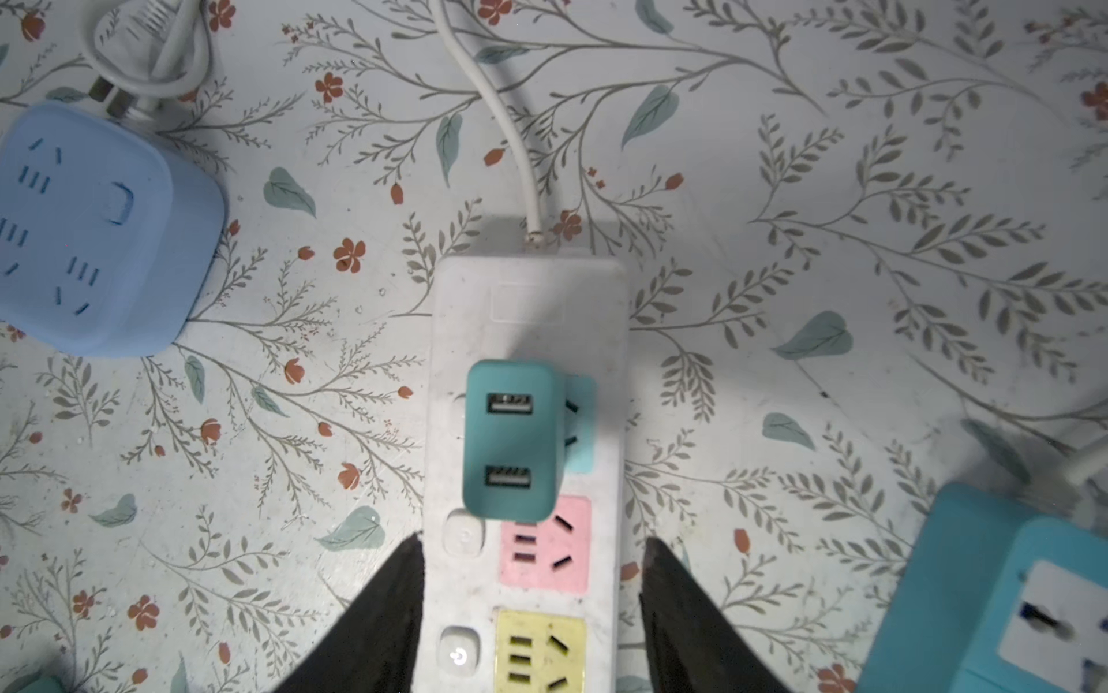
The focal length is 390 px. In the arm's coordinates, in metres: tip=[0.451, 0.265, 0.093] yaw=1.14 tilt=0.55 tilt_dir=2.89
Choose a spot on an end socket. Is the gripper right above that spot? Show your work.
End socket: at (580, 462)
Spot straight below the gripper: (550, 469)
Gap right in the image ≈ 0.013 m
Gap up in the image ≈ 0.009 m
Image right, in the arm's axes = (cos(yaw), sin(yaw)) = (cos(1.14), sin(1.14)) = (0.418, 0.909)
Image up, in the arm's axes = (-sin(yaw), cos(yaw)) = (-0.909, 0.418)
Move = gap right × image right + gap up × image up = 0.013 × (0.418, 0.909) + 0.009 × (-0.909, 0.418) = (-0.003, 0.016) m
New position = tip + move = (0.451, 0.265) + (-0.003, 0.016) = (0.448, 0.281) m
Distance to move = √((-0.003)² + 0.016²) = 0.016 m
Lined up (within 0.02 m)? 0.016 < 0.02, so yes
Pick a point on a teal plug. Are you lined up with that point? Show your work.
Teal plug: at (509, 438)
Spot straight below the gripper: (550, 469)
Gap right in the image ≈ -0.006 m
Gap up in the image ≈ 0.026 m
Image right, in the arm's axes = (cos(yaw), sin(yaw)) = (cos(1.14), sin(1.14)) = (0.418, 0.909)
Image up, in the arm's axes = (-sin(yaw), cos(yaw)) = (-0.909, 0.418)
Move = gap right × image right + gap up × image up = -0.006 × (0.418, 0.909) + 0.026 × (-0.909, 0.418) = (-0.026, 0.005) m
New position = tip + move = (0.451, 0.265) + (-0.026, 0.005) = (0.425, 0.270) m
Distance to move = √((-0.026)² + 0.005²) = 0.026 m
Lined up (within 0.02 m)? 0.026 ≥ 0.02, so no
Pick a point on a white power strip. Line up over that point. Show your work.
White power strip: at (527, 300)
Spot straight below the gripper: (550, 469)
Gap right in the image ≈ -0.006 m
Gap up in the image ≈ 0.069 m
Image right, in the arm's axes = (cos(yaw), sin(yaw)) = (cos(1.14), sin(1.14)) = (0.418, 0.909)
Image up, in the arm's axes = (-sin(yaw), cos(yaw)) = (-0.909, 0.418)
Move = gap right × image right + gap up × image up = -0.006 × (0.418, 0.909) + 0.069 × (-0.909, 0.418) = (-0.065, 0.023) m
New position = tip + move = (0.451, 0.265) + (-0.065, 0.023) = (0.386, 0.288) m
Distance to move = √((-0.065)² + 0.023²) = 0.069 m
Lined up to begin with (within 0.02 m)? 0.069 ≥ 0.02, so no
